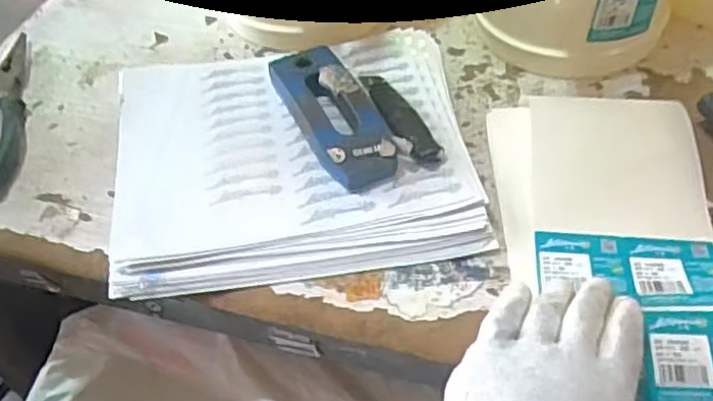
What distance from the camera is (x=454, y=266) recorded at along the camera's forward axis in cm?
42.1

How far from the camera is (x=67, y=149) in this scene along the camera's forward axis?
51.4 centimetres

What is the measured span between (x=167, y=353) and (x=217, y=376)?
0.058 metres

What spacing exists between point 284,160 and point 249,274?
95 millimetres

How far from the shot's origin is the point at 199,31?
611 mm

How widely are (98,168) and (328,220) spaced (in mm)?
188

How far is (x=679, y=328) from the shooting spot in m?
0.374

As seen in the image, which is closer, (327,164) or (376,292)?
(376,292)

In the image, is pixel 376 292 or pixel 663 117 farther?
pixel 663 117

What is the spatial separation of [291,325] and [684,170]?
0.278 m

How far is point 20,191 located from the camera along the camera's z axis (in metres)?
0.486

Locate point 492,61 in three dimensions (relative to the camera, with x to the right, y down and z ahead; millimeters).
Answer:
(113, -116, 560)

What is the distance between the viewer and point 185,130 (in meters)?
0.503

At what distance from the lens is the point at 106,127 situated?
1.736 feet

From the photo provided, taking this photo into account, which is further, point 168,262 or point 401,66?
point 401,66

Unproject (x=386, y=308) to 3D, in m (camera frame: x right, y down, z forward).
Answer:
(0.018, 0.065, 0.402)

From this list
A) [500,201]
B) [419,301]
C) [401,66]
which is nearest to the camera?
[419,301]

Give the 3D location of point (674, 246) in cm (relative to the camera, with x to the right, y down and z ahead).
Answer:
(19.9, 2.9, 41.9)

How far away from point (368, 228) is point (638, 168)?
0.187 metres

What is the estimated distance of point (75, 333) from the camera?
595mm

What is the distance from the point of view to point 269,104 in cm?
51.7

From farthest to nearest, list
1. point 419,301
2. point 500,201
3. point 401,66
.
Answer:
point 401,66
point 500,201
point 419,301

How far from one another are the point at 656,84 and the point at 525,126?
14.3 centimetres
